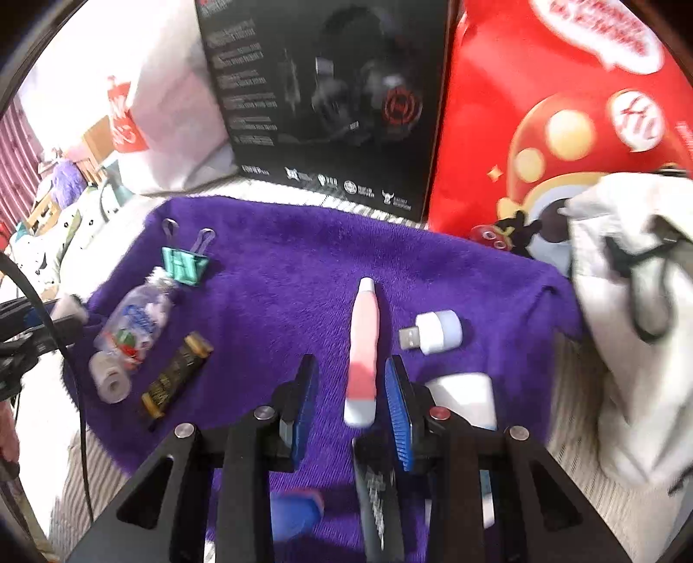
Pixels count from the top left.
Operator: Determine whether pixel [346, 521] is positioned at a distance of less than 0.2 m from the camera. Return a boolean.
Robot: True
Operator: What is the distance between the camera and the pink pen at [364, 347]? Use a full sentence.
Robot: The estimated depth of the pink pen at [364, 347] from the camera is 0.143 m.
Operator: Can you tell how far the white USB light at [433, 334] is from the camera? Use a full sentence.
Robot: By my estimate, the white USB light at [433, 334] is 0.136 m from the camera.
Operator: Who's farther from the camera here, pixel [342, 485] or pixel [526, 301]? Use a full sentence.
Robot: Of pixel [342, 485] and pixel [526, 301], the more remote from the camera is pixel [526, 301].
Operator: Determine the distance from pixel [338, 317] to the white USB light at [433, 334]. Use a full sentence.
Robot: The distance separating pixel [338, 317] and the white USB light at [433, 334] is roughly 0.060 m.
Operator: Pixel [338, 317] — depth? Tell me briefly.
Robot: Along the camera's viewing axis, pixel [338, 317] is 0.165 m out.
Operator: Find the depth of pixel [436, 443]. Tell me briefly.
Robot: Pixel [436, 443] sits 0.068 m from the camera.
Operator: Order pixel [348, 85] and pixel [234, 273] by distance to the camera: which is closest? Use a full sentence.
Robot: Looking at pixel [348, 85] and pixel [234, 273], what sits nearer the lens is pixel [348, 85].
